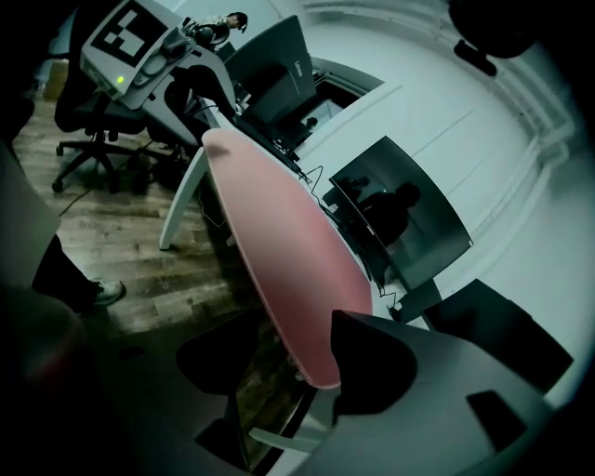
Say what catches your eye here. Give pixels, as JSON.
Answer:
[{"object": "mat", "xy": [279, 233]}]

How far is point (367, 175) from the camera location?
56.0 cm

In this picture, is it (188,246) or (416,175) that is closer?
(416,175)

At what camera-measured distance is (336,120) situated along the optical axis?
0.79m

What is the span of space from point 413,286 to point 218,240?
4.233ft

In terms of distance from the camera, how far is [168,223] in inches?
21.22

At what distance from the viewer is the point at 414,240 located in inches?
18.64

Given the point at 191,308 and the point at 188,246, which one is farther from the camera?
the point at 188,246

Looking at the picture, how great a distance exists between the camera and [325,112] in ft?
3.33

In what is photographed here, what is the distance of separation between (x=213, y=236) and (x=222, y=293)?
1.566 feet

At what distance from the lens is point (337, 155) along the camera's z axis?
0.82 m

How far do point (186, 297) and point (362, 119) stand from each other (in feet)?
5.07

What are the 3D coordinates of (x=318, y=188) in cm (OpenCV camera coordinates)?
(14.3, -33.8, 87.9)

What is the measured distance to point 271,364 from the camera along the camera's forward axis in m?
0.72

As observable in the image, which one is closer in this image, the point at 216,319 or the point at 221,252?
the point at 216,319

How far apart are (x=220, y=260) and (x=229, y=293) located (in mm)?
256

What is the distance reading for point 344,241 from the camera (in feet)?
1.82

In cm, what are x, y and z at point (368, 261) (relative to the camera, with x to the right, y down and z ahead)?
(35.9, 10.9, 64.8)
